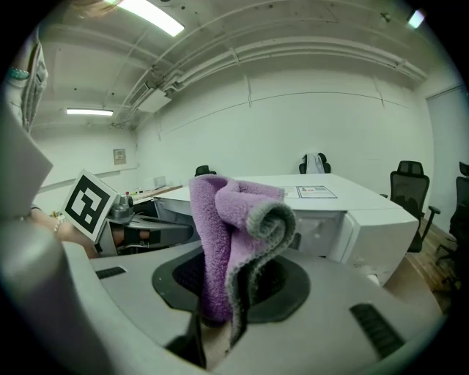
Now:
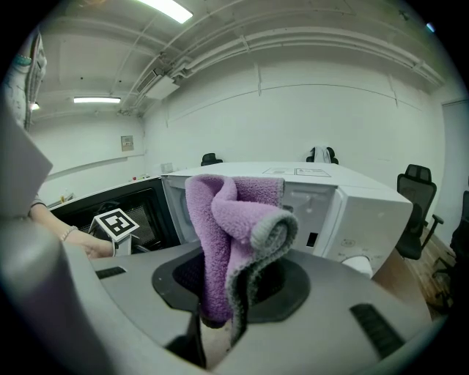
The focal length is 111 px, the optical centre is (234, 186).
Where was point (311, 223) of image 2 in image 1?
[320, 246]
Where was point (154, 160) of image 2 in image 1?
[147, 174]
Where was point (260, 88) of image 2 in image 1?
[250, 99]
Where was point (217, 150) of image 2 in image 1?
[210, 162]
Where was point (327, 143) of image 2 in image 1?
[317, 149]
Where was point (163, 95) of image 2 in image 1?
[155, 108]
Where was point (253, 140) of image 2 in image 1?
[246, 151]
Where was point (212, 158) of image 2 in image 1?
[205, 170]
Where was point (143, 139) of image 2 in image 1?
[135, 152]
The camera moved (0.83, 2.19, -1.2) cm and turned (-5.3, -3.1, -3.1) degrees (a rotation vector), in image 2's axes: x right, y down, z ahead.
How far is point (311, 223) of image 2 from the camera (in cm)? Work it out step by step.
Same point in image 1: (320, 246)
Lens distortion: too large to triangulate
Depth ~ 11.2 cm
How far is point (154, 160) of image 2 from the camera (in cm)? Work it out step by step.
Same point in image 1: (147, 174)
Lens distortion: too large to triangulate
Depth ~ 330.3 cm
